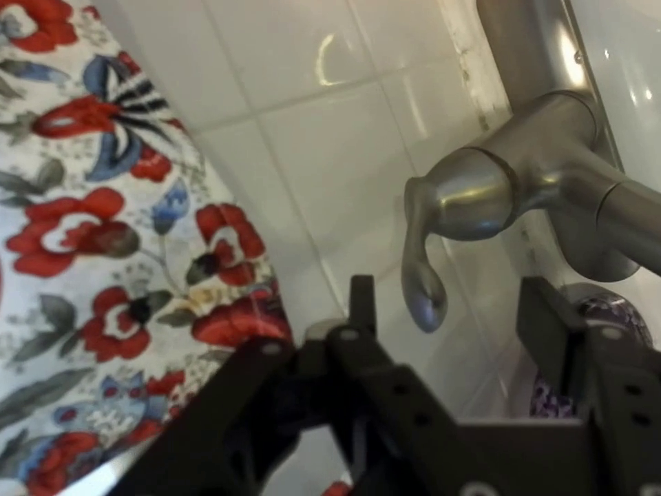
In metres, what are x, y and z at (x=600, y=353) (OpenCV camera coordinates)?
(0.060, 0.024, 0.110)

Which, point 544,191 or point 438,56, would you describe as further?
point 438,56

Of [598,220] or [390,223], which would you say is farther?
[390,223]

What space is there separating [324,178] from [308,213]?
0.98 inches

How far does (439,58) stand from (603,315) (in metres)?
0.230

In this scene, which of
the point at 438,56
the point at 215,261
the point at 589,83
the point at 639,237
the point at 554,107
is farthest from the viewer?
the point at 438,56

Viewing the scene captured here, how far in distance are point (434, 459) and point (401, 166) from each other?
26.9 centimetres

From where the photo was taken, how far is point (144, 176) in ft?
0.451

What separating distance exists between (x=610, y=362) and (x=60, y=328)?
0.391 feet

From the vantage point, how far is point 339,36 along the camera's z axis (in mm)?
307

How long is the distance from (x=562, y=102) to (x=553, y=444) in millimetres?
311

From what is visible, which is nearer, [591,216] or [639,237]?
[639,237]

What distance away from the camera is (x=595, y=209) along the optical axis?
23.8cm

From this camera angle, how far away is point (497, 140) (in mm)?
270

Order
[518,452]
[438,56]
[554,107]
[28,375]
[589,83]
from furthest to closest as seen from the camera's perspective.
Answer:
1. [438,56]
2. [589,83]
3. [554,107]
4. [28,375]
5. [518,452]

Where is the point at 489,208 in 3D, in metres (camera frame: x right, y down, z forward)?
(0.080, -0.020, 0.250)

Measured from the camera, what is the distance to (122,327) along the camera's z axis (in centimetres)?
12.6

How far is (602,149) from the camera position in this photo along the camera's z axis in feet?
1.173

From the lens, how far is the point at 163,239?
5.09 inches

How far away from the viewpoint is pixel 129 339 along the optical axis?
129mm

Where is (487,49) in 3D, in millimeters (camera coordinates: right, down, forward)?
(123, -156, 390)

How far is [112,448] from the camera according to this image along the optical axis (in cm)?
13.8
